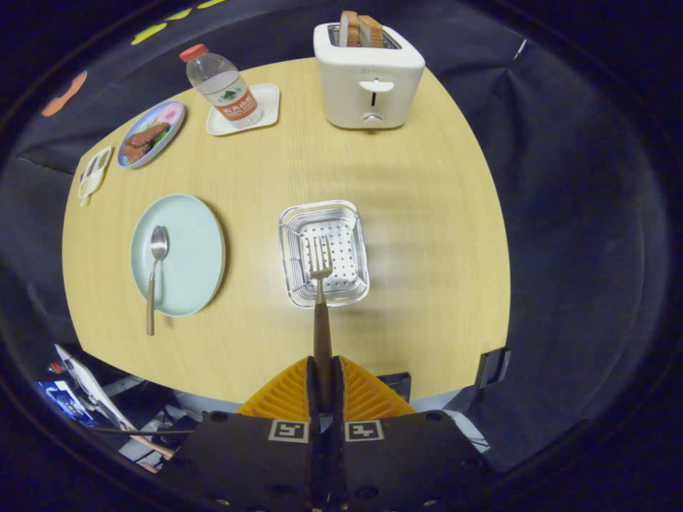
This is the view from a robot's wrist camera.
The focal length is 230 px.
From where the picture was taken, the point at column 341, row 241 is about 29.9 cm away.
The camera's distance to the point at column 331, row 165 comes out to 30.7 cm.
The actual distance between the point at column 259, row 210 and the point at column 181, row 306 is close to 21.7 cm.
